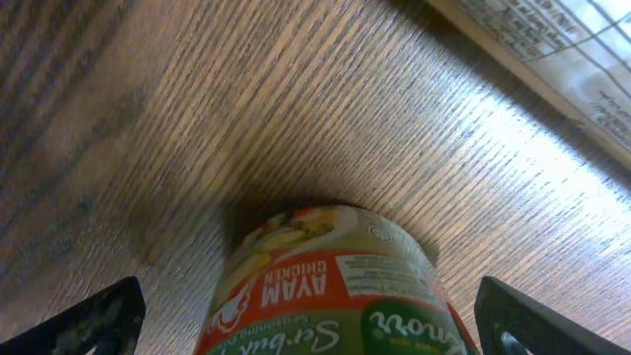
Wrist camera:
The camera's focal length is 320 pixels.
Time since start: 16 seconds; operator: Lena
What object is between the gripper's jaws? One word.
Can
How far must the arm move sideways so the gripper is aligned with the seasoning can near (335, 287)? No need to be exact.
right 5 mm
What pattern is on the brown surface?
Streaky wood grain
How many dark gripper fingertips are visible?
Two dark gripper fingertips are visible.
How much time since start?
16 seconds
